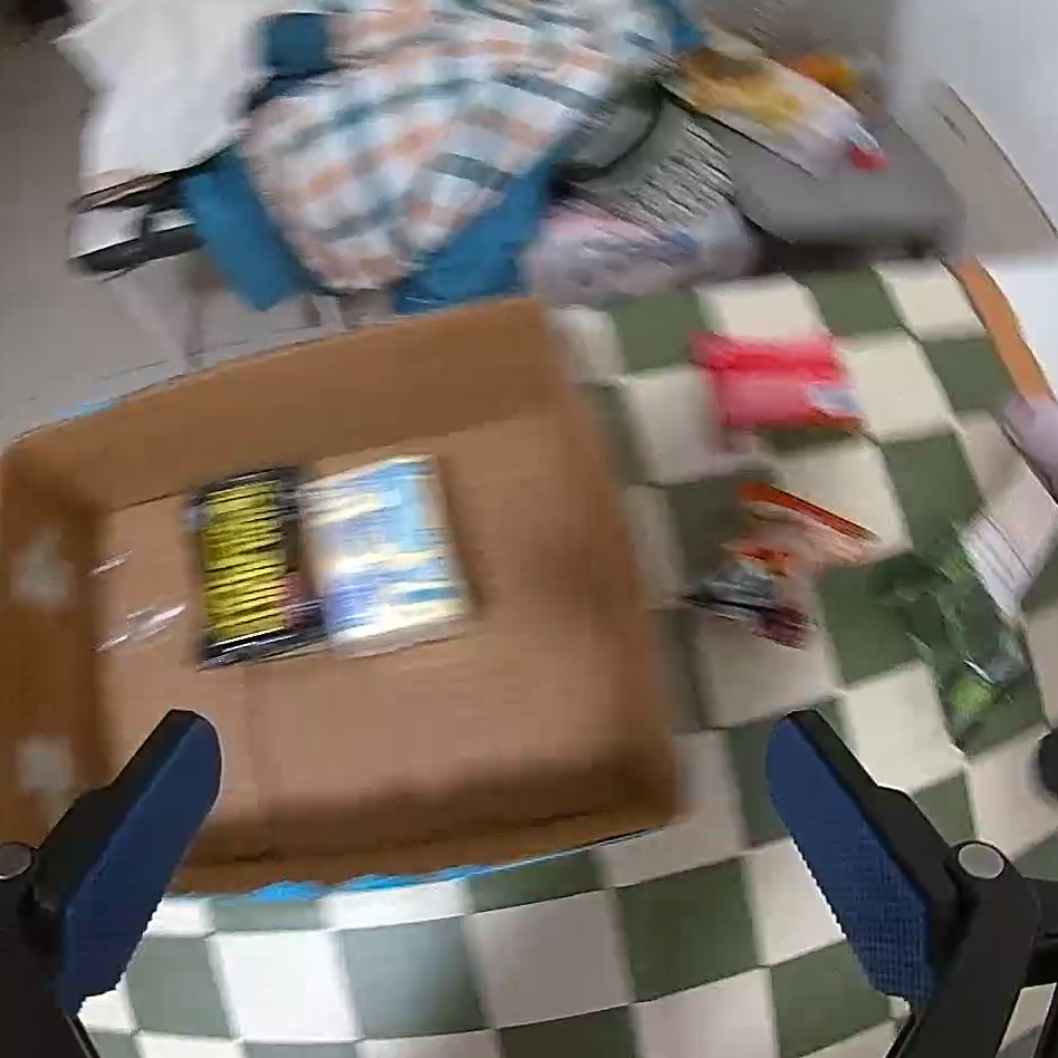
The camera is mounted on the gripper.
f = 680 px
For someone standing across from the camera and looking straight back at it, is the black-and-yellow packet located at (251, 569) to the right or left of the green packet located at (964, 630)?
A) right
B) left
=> A
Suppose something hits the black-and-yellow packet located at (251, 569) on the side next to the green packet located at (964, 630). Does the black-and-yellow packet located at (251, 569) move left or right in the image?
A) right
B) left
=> B
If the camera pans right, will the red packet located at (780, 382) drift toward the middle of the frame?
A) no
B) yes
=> B
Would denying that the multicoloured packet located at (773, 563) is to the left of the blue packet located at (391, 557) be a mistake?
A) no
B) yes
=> A
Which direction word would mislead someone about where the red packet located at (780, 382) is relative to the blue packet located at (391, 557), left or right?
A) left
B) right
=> A
